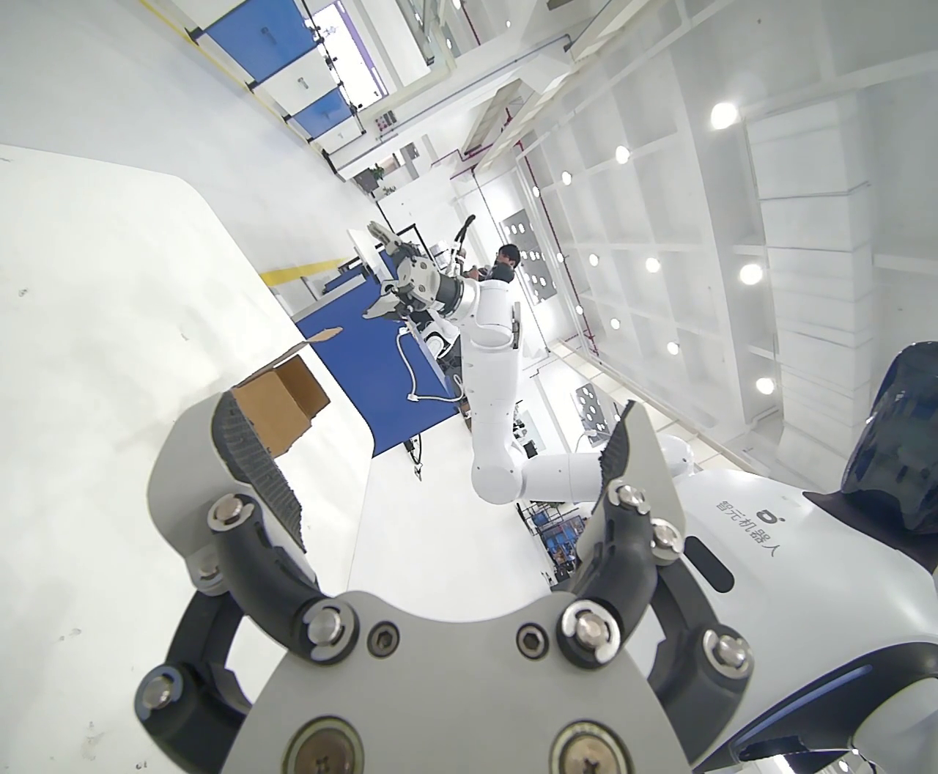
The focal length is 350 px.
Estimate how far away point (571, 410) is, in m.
6.33
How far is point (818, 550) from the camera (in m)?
0.31
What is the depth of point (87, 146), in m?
1.29
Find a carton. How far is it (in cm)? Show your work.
Location: (281, 408)
Opposite edges: (262, 369), (303, 433)
Apparent span = √((303 − 262)² + (433 − 369)²) = 76 px
Physical span ≈ 7.5 cm
Distance = focal length × physical span ÷ apparent span = 350 × 7.5 ÷ 76 = 34.5 cm
